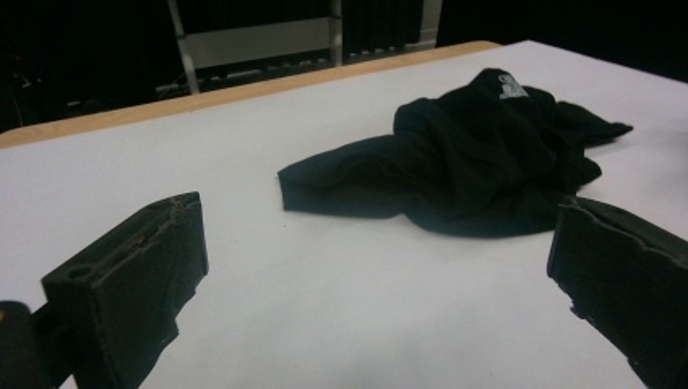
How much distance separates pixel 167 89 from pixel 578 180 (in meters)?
2.031

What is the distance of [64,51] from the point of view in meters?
1.506

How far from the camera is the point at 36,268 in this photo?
0.219 m

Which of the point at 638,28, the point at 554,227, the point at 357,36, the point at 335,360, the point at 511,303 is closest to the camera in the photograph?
the point at 335,360

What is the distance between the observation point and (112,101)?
1612mm

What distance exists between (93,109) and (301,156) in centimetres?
182.0

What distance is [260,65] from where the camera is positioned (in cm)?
215.8

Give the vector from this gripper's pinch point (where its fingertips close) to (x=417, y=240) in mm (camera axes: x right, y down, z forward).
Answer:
(41, 24, 129)

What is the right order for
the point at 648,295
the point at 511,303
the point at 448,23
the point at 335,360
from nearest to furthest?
the point at 648,295 < the point at 335,360 < the point at 511,303 < the point at 448,23

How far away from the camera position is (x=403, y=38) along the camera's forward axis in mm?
2717

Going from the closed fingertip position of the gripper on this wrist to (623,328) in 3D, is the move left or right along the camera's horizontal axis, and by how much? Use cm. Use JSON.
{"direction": "right", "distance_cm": 4.8}

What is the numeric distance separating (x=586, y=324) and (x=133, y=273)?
0.224m

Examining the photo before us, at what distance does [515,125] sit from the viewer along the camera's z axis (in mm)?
253

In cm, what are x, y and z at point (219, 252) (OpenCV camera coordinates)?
(-8.2, 3.8, 23.2)

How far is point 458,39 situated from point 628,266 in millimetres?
1503

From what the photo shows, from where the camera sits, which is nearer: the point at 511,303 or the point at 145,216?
the point at 145,216

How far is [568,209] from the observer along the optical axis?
0.081m

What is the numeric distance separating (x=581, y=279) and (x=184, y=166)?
30.5 centimetres

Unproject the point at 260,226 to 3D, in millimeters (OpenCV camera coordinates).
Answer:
(-60, 22, 252)

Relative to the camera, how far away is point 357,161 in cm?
26.0

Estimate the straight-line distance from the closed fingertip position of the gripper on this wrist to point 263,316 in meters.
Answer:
0.115

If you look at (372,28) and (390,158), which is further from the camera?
(372,28)

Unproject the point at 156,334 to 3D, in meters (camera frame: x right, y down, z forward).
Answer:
(-0.038, 0.028, 0.071)

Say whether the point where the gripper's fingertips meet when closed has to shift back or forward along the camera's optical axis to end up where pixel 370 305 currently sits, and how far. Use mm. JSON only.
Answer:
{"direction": "forward", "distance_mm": 88}

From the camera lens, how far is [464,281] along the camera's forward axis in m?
0.216

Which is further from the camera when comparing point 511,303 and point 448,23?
point 448,23

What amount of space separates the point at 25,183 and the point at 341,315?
28.5cm
